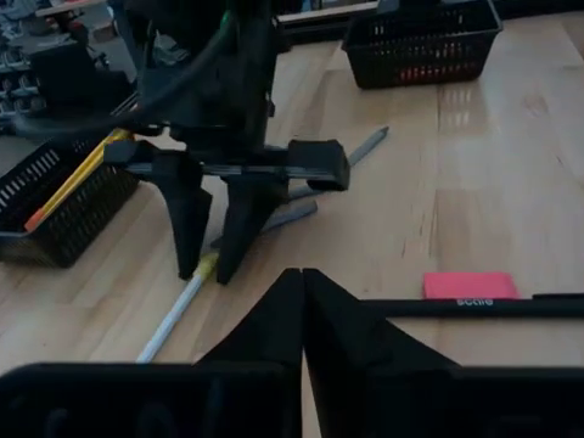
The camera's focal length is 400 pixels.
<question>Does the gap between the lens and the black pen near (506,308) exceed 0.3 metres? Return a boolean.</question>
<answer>False</answer>
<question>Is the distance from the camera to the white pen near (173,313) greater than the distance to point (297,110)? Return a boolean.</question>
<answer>False</answer>
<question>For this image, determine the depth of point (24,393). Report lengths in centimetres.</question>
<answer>3.3 centimetres from the camera.</answer>
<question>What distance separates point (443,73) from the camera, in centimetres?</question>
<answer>Somewhere near 43.1 centimetres.</answer>
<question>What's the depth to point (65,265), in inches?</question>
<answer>12.3 inches from the camera.</answer>
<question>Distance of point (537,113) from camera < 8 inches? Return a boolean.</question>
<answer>False</answer>
